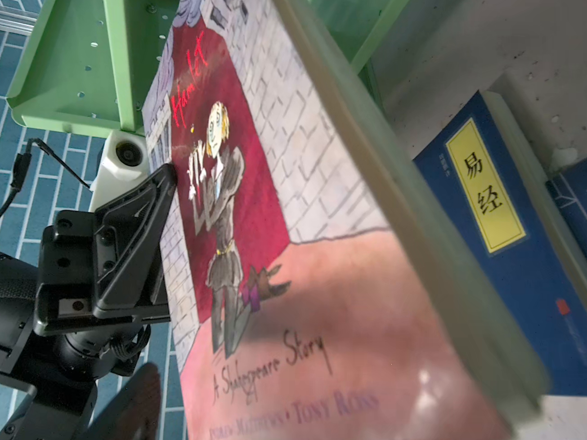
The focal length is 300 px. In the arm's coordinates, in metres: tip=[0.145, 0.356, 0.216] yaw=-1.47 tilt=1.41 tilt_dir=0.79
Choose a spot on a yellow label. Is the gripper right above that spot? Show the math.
Yellow label: at (496, 217)
Spot straight below the gripper: (255, 376)
Error right in the picture ≈ -0.046 m (measured in the arm's xy plane; from this camera angle, the point appears right of the landing spot)
Error up in the picture ≈ 0.082 m
Picture right, in the arm's axes = (cos(yaw), sin(yaw)) = (cos(-1.47), sin(-1.47)) = (0.101, -0.995)
Picture up, in the arm's axes = (-sin(yaw), cos(yaw)) = (0.995, 0.101)
Move = error right × picture right + error up × picture up = -0.046 × (0.101, -0.995) + 0.082 × (0.995, 0.101) = (0.077, 0.054) m
Target = tip + move = (0.145, 0.356) + (0.077, 0.054) = (0.222, 0.410) m
Distance to move = √(0.077² + 0.054²) = 0.094 m
Lined up (within 0.02 m)? 0.094 ≥ 0.02, so no
